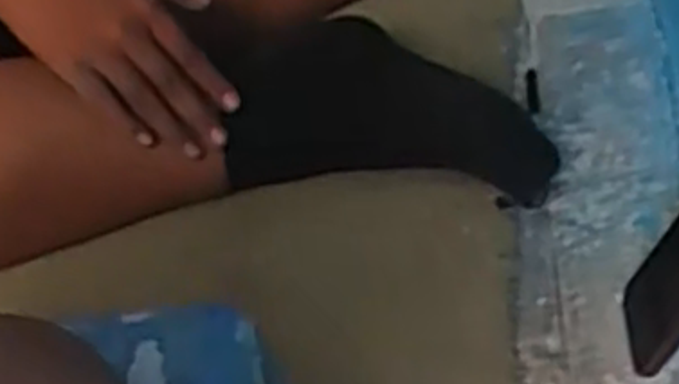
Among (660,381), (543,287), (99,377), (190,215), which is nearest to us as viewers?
(99,377)

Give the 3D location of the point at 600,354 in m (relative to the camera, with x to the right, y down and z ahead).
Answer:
(0.162, 0.101, 0.725)

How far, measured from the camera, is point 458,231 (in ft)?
2.664

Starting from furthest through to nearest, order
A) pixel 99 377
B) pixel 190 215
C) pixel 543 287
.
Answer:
pixel 190 215, pixel 543 287, pixel 99 377

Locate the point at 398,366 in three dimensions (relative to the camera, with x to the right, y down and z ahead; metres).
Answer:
(0.037, 0.109, 0.737)

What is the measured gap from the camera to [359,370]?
2.436 ft

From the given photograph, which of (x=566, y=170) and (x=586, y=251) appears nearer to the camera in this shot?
(x=586, y=251)

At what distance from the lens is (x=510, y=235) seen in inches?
32.08

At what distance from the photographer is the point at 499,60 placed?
963mm

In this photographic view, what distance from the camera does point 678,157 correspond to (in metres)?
0.885

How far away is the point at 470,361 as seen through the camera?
2.378 ft

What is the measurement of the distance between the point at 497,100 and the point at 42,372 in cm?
48.2

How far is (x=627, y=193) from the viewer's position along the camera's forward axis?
834 mm

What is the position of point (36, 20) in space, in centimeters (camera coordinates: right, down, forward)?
(-20.3, -11.5, 80.3)

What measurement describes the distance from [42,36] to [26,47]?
0.019 meters

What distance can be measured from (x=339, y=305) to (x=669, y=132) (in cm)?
30.5

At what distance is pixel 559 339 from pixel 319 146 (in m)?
0.237

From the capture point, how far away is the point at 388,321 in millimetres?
764

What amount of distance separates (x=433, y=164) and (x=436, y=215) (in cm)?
5.1

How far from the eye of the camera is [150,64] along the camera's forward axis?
0.814 metres

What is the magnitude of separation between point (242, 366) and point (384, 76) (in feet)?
1.131

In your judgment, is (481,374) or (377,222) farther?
(377,222)

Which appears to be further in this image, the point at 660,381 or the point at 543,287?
the point at 543,287
